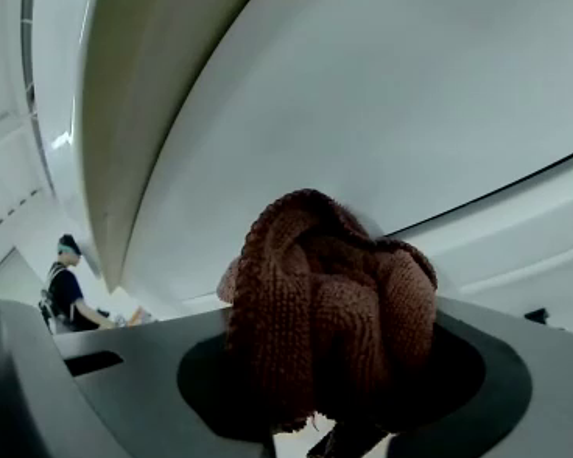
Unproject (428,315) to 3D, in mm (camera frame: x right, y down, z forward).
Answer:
(48, 33, 74)

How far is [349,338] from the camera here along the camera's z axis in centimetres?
7.3

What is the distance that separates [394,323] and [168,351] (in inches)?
2.82

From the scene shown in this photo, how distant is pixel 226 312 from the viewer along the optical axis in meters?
0.096

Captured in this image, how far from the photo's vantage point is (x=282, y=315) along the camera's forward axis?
76mm

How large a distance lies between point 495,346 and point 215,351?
0.088 metres

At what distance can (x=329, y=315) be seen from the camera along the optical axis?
75 millimetres

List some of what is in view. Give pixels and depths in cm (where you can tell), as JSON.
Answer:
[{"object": "white cabinet panel", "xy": [469, 80]}, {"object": "bunched dark red knitted cloth", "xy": [332, 310], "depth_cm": 7.5}]

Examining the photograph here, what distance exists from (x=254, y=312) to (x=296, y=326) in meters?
0.014

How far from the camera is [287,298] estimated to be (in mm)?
77

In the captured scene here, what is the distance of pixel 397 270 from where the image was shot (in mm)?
79

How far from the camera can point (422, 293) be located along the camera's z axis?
0.245 ft

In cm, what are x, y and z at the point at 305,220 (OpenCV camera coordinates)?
(0.7, -0.3, 8.6)

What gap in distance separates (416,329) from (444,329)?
1.1 cm

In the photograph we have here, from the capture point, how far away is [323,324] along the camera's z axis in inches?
2.95
